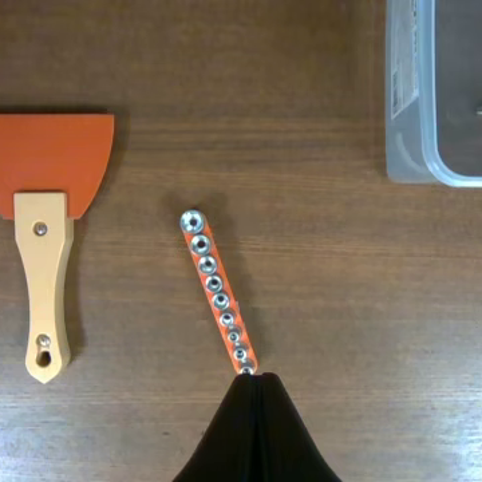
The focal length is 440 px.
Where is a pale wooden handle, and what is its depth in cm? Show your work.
Location: (43, 225)
Opposite edges: (42, 193), (52, 377)
Span in pixels = sqrt((52 - 42)^2 + (377 - 193)^2) = 184 px
Actual span: about 12.5 cm
Depth = focal length * actual span / span in pixels = 440 * 12.5 / 184 = 29.9 cm
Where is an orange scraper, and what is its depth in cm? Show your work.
Location: (40, 153)
Opposite edges: (41, 115), (41, 380)
Span in pixels = 380 - 115 = 265 px
Actual span: about 17.9 cm
Depth = focal length * actual span / span in pixels = 440 * 17.9 / 265 = 29.7 cm
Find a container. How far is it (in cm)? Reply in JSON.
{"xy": [475, 54], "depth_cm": 31.2}
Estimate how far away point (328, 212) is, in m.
0.312
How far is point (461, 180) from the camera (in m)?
0.213
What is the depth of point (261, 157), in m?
0.309
